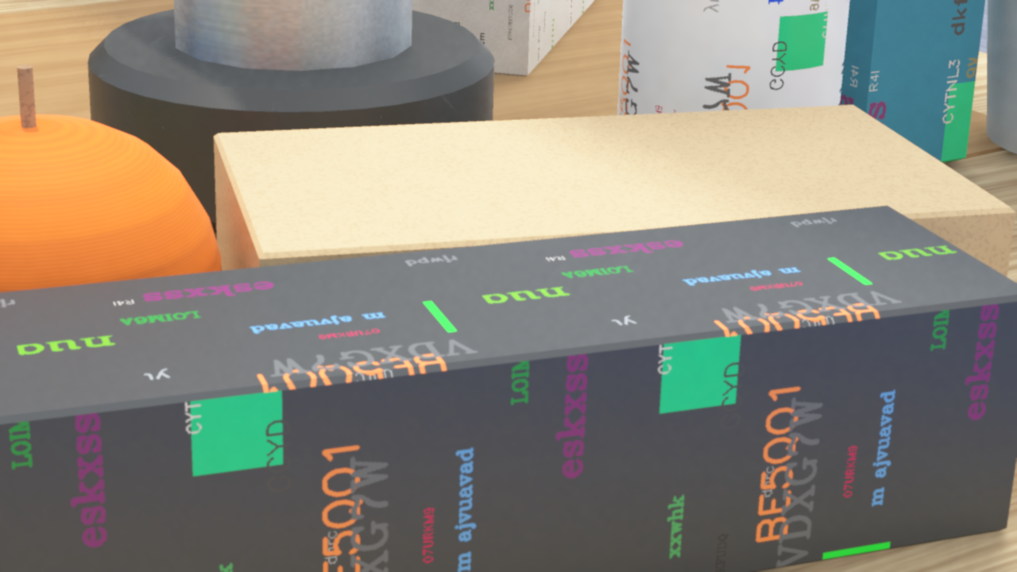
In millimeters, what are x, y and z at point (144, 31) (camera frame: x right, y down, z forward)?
(-90, -63, 460)

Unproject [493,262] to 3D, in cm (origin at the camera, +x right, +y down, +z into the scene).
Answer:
(-0.2, -0.4, 29.7)

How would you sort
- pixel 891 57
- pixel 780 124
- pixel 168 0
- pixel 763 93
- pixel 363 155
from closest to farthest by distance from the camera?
pixel 363 155, pixel 780 124, pixel 763 93, pixel 891 57, pixel 168 0

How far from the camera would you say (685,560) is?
0.936ft

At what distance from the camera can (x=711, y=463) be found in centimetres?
28.1

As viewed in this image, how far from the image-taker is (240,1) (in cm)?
42.4

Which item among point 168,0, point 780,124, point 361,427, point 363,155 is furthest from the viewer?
point 168,0

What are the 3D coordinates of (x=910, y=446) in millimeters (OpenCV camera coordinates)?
(63, 25, 293)

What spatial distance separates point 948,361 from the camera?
0.950 feet

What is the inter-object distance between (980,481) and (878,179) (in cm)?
7.3

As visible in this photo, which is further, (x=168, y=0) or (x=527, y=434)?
(x=168, y=0)

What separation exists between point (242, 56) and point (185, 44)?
2.0cm

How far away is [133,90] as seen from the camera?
0.42m

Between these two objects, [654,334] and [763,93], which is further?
[763,93]

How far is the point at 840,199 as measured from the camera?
1.116 ft

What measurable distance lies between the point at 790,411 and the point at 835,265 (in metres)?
0.03

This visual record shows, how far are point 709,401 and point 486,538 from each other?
0.128 ft

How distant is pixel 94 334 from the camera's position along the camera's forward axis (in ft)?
0.87

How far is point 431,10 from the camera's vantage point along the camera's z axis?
1.847 ft

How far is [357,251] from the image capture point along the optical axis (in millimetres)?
309

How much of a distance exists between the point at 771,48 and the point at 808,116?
0.03 m

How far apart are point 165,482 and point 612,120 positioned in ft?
0.53

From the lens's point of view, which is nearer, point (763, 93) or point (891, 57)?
point (763, 93)
